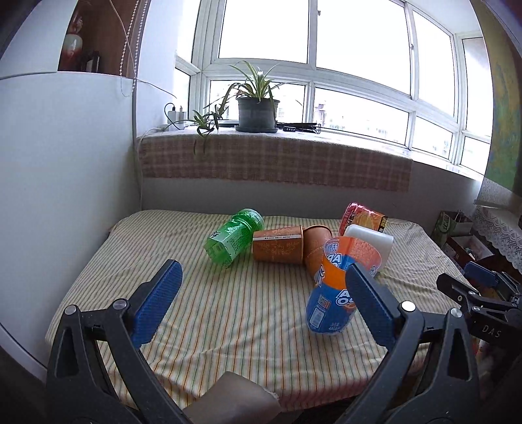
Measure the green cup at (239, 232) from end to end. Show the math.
Real size ≈ 12.5 cm
Edge pixels: (210, 258), (260, 215)
Apparent size = √((260 - 210)² + (258 - 215)²) = 66 px
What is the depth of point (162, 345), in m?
0.18
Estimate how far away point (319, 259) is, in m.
0.30
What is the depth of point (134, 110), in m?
0.48
